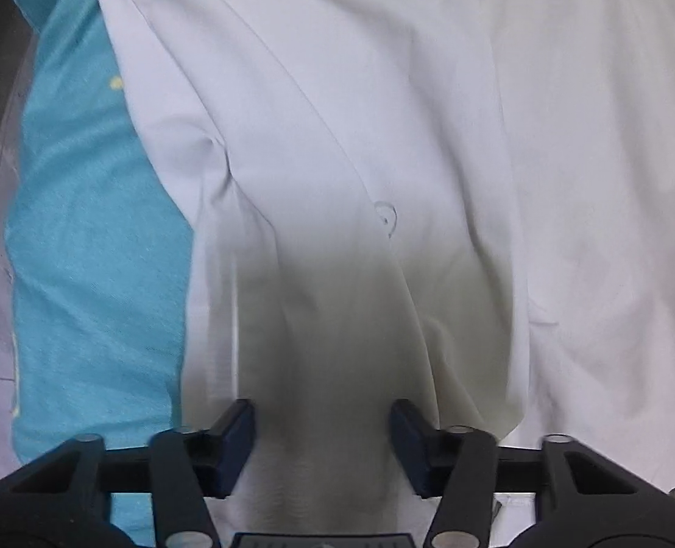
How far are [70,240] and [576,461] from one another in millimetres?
217

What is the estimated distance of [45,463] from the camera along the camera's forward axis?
0.076 m

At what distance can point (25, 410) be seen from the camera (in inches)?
7.20

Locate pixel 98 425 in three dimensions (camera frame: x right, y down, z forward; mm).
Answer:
(-109, 68, 179)

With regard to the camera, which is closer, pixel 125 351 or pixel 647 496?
pixel 647 496

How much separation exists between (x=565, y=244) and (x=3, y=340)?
714mm

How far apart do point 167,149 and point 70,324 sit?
0.094 meters

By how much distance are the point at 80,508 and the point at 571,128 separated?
0.776 ft

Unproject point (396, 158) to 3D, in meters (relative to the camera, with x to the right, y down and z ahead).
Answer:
(0.023, -0.044, 0.169)

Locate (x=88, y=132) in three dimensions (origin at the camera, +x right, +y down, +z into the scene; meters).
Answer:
(-0.120, -0.071, 0.190)

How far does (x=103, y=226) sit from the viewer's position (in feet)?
0.618

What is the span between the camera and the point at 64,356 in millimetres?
187

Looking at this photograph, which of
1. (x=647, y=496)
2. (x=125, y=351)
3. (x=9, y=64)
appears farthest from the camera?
(x=9, y=64)

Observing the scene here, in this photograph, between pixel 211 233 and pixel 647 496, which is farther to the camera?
pixel 211 233

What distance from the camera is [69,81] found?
8.07 inches

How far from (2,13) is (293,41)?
2.766 feet

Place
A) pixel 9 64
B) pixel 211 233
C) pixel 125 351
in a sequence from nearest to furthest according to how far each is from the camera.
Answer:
pixel 211 233 < pixel 125 351 < pixel 9 64

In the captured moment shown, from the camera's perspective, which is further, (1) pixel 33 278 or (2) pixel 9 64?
(2) pixel 9 64

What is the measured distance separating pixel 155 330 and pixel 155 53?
0.121m

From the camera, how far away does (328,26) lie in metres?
0.180

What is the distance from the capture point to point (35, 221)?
0.198 m

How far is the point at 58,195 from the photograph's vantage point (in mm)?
194

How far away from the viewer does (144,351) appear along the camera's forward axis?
0.592 feet
